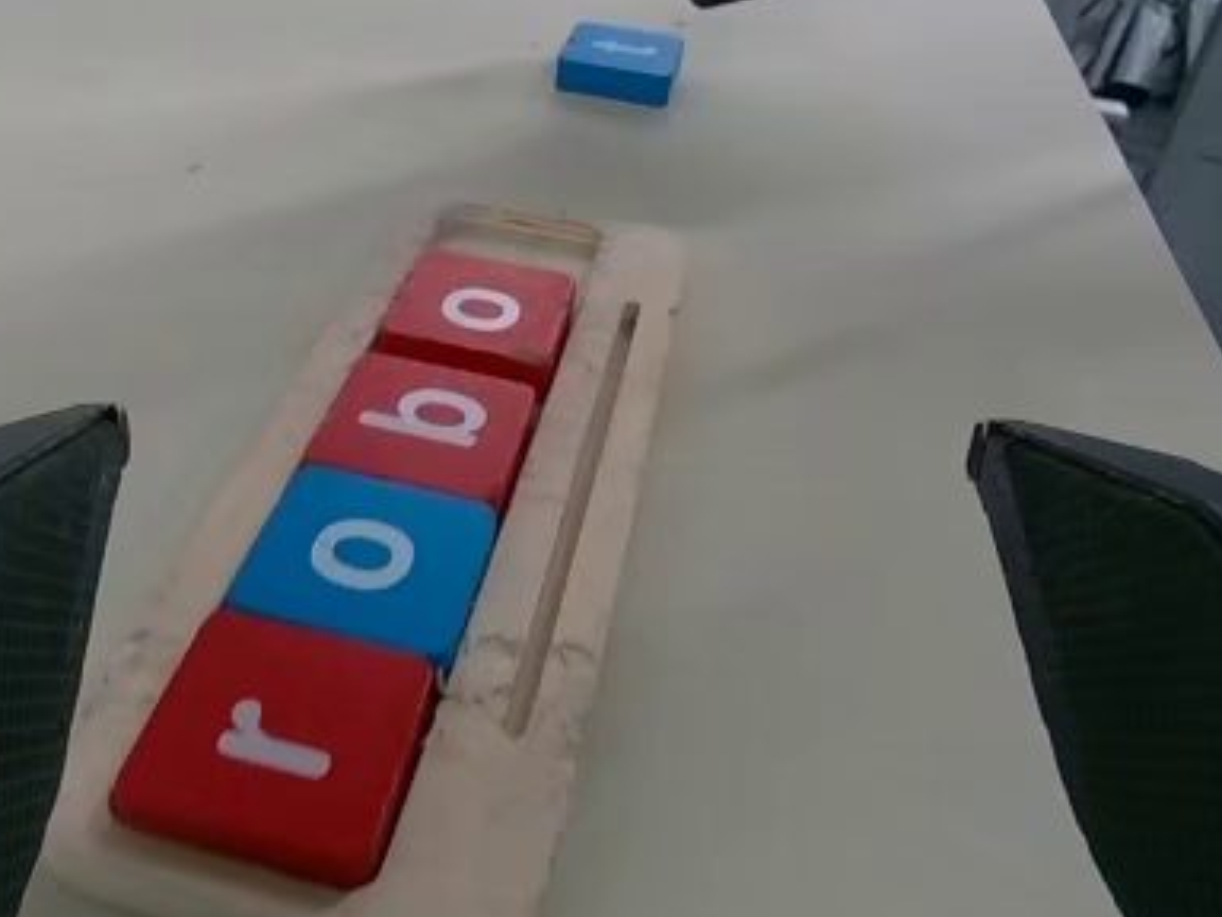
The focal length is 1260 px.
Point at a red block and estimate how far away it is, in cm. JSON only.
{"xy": [278, 746], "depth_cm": 16.2}
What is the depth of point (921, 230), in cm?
32.2
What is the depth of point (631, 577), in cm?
21.3
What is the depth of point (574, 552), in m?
0.210
